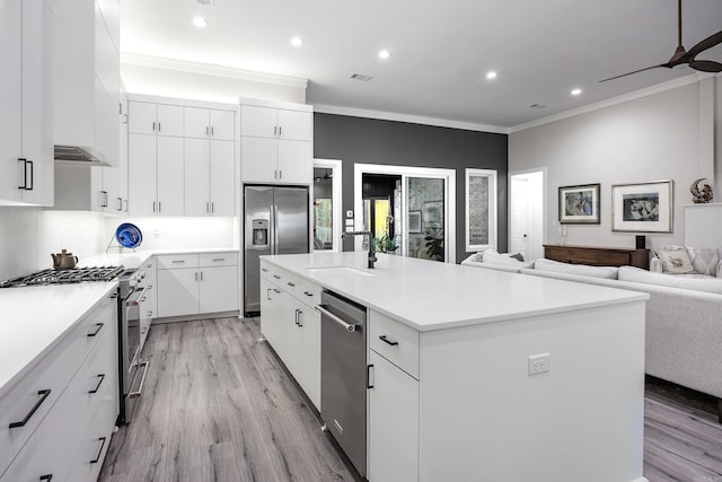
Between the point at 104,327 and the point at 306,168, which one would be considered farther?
the point at 306,168

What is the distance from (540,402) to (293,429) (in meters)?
1.44

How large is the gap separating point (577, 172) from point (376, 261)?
5.20 meters

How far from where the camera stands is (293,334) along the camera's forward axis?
9.34 ft

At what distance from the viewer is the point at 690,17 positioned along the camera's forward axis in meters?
3.86

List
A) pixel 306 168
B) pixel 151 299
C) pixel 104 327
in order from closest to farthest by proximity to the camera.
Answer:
1. pixel 104 327
2. pixel 151 299
3. pixel 306 168

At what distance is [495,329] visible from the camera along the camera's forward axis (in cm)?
147

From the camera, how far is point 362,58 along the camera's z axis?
15.8ft

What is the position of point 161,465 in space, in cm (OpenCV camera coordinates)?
(-100, 112, 204)

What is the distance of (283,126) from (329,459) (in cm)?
427

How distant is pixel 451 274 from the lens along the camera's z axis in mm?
2570

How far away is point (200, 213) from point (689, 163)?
6.43 metres

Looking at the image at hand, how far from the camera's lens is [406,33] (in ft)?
13.8

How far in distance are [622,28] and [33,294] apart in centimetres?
526

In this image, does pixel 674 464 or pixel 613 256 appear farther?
pixel 613 256

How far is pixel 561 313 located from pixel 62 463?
181cm

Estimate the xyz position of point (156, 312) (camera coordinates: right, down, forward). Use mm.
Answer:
(-2398, 832, 4773)

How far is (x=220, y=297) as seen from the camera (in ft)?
16.8

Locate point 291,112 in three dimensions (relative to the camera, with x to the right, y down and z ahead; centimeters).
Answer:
(-92, -170, 539)

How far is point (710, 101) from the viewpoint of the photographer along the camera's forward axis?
5.14m

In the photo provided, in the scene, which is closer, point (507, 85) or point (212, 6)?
point (212, 6)

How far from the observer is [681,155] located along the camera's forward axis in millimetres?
5469

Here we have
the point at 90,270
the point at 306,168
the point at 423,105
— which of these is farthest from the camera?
the point at 423,105
